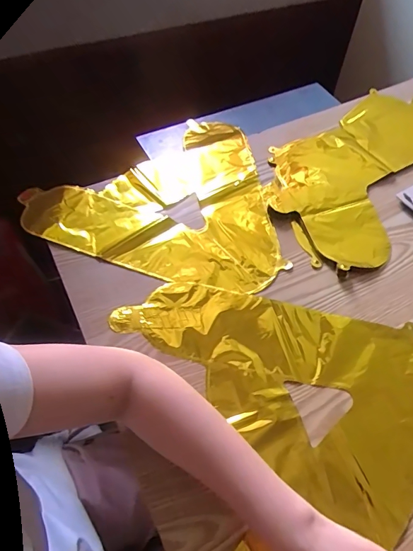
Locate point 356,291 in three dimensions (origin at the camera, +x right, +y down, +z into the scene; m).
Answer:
(0.202, 0.021, 0.552)

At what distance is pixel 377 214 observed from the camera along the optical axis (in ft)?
2.059

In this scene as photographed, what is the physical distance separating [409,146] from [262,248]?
34.2 cm

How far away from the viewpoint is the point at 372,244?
1.950 feet

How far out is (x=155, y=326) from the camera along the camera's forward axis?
1.689 ft

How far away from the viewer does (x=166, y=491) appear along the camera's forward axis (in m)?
0.408

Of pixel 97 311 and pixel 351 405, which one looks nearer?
pixel 351 405

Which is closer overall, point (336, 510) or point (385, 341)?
point (336, 510)

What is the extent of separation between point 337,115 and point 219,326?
1.653ft

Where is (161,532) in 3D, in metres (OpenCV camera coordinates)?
(-0.043, 0.246, 0.391)

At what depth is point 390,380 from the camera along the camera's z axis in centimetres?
48.1

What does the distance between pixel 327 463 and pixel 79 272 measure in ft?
1.261

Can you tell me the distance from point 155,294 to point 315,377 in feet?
0.735

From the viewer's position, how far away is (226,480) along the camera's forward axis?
0.356 metres

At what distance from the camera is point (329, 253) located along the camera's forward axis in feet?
1.921

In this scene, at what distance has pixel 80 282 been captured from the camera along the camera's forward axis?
54.7 centimetres

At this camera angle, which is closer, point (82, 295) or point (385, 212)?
point (82, 295)

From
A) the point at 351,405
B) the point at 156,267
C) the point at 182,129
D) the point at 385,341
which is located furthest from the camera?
the point at 182,129

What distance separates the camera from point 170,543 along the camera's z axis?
386mm

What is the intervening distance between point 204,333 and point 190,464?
6.84 inches

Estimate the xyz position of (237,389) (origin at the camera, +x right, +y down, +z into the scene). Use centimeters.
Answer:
(3.6, 13.1, 47.2)

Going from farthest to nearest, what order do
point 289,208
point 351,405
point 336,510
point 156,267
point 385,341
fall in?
point 289,208
point 156,267
point 385,341
point 351,405
point 336,510

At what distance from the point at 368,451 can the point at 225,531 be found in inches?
6.75
